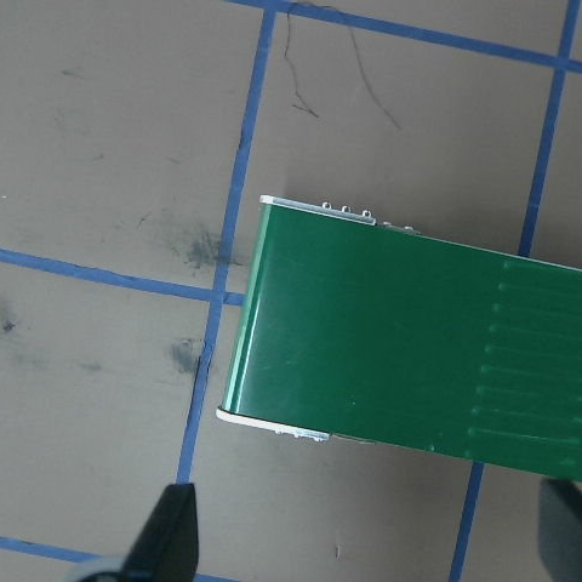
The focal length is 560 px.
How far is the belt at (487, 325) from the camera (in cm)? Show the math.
Physical size ≈ 14.6 cm
Edges: (462, 458), (501, 254)
Size in pixels = sqrt((501 - 462)^2 + (458 - 254)^2) = 208 px
Distance = focal length * physical size / size in pixels = 560 * 14.6 / 208 = 39.3 cm
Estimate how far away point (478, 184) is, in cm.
46.2
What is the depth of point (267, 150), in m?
0.458
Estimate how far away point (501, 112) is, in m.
0.460
